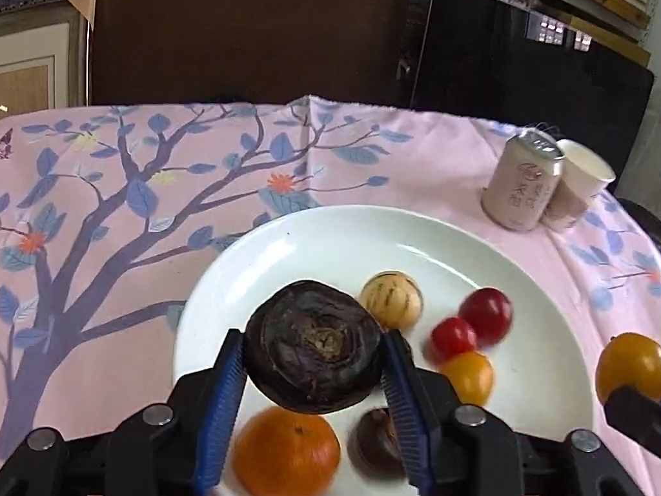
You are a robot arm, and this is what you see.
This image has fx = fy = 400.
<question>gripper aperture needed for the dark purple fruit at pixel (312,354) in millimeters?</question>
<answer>40 mm</answer>
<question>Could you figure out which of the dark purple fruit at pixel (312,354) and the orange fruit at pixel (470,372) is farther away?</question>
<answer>the orange fruit</answer>
